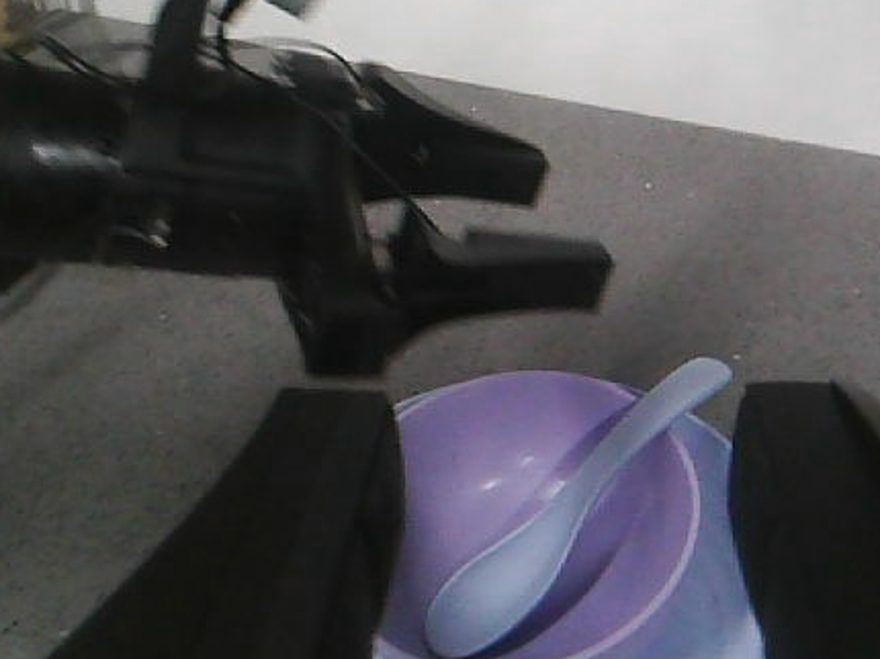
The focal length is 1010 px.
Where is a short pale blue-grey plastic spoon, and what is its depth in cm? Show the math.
Pixel: (563, 514)
Opposite edges: (435, 649), (722, 363)
Size in the image = sqrt((722 - 435)**2 + (649 - 363)**2) = 405 px
True size ~ 14.9 cm
Depth = focal length * true size / size in the image = 1010 * 14.9 / 405 = 37.2 cm
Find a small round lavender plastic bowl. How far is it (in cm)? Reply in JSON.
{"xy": [508, 467], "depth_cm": 42.7}
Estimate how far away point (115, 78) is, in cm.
27.6
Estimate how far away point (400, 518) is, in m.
0.113
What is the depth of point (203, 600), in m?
0.080
